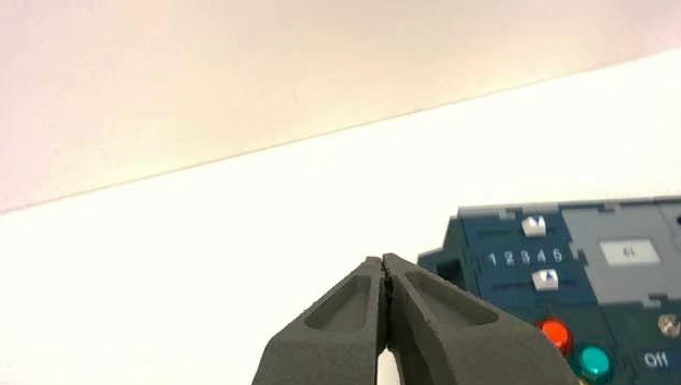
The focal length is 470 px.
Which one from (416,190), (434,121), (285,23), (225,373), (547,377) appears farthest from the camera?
(434,121)

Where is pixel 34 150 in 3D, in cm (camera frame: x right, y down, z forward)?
(-35.2, -4.8, 54.6)

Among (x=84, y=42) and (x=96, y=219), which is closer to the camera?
(x=84, y=42)

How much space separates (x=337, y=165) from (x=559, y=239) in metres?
0.297

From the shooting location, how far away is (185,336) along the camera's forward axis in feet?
1.585

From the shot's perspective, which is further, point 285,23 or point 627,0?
point 627,0

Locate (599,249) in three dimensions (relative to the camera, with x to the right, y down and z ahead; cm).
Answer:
(24.4, 5.4, 43.6)

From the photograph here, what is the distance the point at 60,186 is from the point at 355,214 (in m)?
0.369

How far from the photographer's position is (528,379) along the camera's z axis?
0.072 m

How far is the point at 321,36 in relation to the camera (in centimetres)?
54.5

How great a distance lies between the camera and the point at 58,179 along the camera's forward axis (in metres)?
0.583

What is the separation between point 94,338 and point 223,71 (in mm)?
317

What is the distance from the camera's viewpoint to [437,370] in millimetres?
84

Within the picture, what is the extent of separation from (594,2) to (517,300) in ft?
1.521

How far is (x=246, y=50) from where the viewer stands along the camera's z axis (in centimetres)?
53.2

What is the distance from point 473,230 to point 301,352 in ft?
1.307

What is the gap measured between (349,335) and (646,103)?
796mm

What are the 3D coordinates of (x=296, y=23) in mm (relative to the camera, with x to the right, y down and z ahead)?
(-49, -188, 524)

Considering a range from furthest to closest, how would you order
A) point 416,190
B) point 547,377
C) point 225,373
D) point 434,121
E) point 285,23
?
point 434,121 > point 416,190 > point 285,23 > point 225,373 > point 547,377

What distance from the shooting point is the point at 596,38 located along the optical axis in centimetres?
68.5

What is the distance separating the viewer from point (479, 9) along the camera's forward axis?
0.580 m

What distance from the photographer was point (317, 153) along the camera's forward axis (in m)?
0.650

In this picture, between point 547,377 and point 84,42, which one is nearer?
point 547,377
